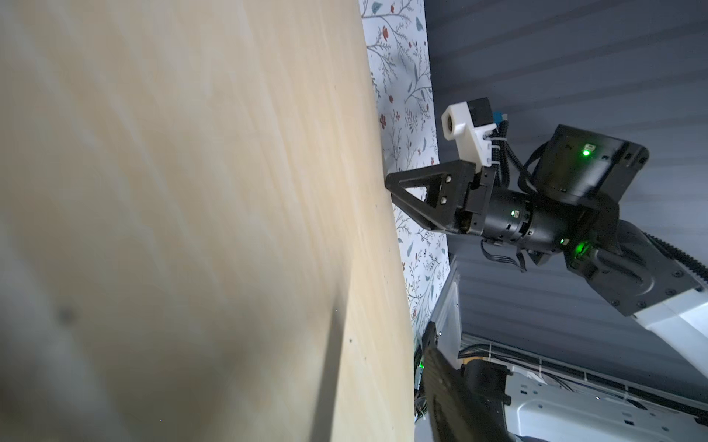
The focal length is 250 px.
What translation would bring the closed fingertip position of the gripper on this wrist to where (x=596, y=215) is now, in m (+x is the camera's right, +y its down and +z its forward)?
(0.229, -0.055, 0.138)

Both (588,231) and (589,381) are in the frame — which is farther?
(589,381)

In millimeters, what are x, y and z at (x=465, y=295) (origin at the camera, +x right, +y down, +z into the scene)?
(332, 206, 733)

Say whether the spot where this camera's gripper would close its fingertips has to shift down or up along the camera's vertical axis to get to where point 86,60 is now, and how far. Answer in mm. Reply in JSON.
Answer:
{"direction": "up", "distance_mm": 77}

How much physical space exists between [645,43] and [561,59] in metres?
0.090

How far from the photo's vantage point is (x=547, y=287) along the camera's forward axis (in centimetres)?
59.4

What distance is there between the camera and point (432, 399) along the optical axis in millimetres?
79

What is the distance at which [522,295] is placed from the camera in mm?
636

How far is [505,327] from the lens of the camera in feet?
2.323

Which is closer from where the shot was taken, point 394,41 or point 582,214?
point 582,214

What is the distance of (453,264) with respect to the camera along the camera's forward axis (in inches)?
26.07

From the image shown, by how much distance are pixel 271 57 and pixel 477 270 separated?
0.718 meters

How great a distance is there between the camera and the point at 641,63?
0.353 meters

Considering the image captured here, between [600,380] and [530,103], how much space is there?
652 millimetres

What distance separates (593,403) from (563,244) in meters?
0.249

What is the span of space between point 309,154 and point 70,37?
0.065 m

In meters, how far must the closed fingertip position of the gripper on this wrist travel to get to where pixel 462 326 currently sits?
0.825

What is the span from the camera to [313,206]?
10.4cm

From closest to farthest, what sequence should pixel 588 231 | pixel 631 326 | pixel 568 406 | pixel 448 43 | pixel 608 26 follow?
pixel 588 231 → pixel 568 406 → pixel 608 26 → pixel 448 43 → pixel 631 326

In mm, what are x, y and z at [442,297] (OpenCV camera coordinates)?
(212, 171, 588)

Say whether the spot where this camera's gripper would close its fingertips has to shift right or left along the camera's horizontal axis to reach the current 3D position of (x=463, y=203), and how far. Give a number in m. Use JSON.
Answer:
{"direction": "right", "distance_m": 0.106}

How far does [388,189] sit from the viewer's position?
0.260m

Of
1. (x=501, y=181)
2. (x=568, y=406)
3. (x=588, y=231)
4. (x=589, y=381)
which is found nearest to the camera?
(x=588, y=231)

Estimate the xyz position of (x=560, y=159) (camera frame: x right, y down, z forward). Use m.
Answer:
(0.193, -0.053, 0.231)

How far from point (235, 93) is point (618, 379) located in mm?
936

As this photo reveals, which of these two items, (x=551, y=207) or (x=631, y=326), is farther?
(x=631, y=326)

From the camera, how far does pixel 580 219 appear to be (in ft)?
0.817
